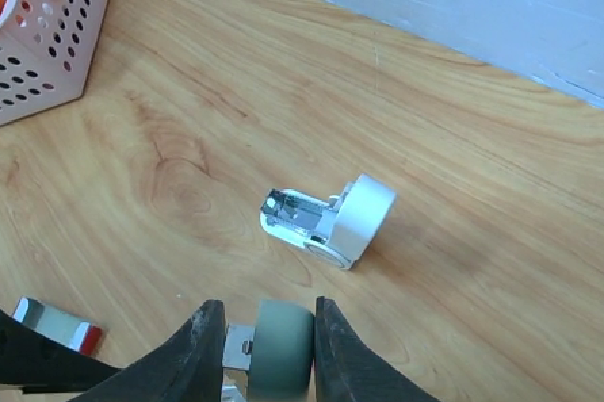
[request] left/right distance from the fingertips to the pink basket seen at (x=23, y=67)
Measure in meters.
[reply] Taken left-right from the claw, the pink basket seen at (x=23, y=67) is located 0.194 m to the left.
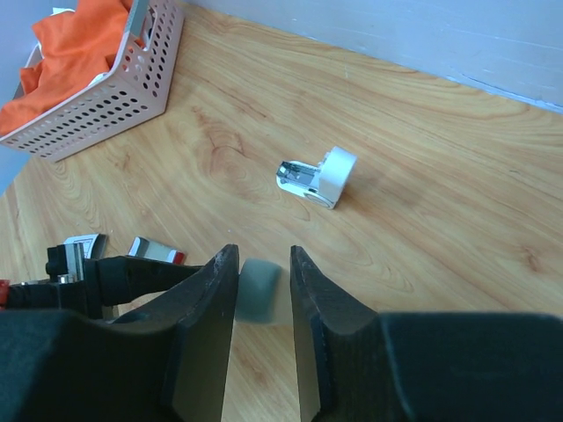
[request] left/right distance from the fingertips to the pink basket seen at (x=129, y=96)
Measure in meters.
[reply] Taken left-right from the claw, the pink basket seen at (x=129, y=96) is located 0.175 m to the left.
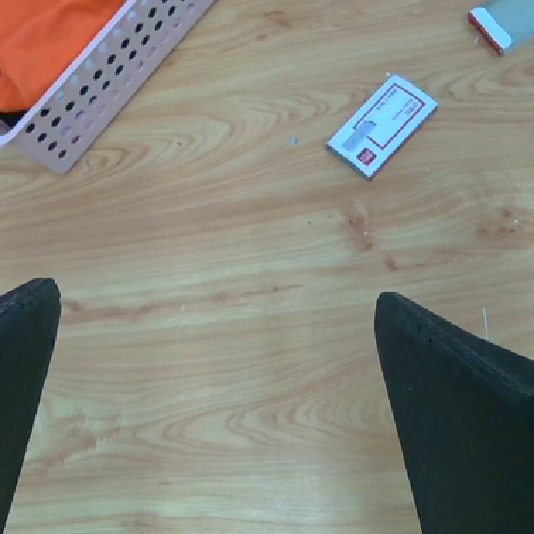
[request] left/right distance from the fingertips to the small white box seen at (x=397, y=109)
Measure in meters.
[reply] Taken left-right from the claw, the small white box seen at (x=397, y=109) is located 0.118 m to the right.
